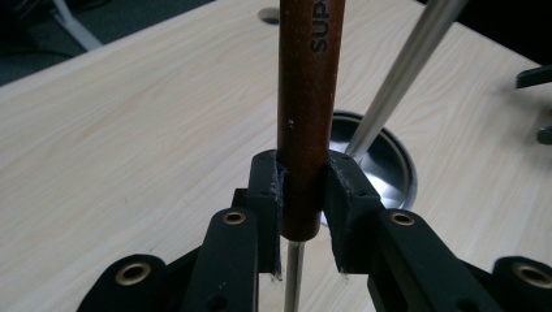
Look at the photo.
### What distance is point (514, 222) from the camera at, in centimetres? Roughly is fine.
29

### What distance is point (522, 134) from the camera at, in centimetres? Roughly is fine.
36

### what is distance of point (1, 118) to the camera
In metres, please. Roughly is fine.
0.28

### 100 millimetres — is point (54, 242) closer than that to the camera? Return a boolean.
False

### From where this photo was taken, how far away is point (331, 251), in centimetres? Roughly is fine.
25

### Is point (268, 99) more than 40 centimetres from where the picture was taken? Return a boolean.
False

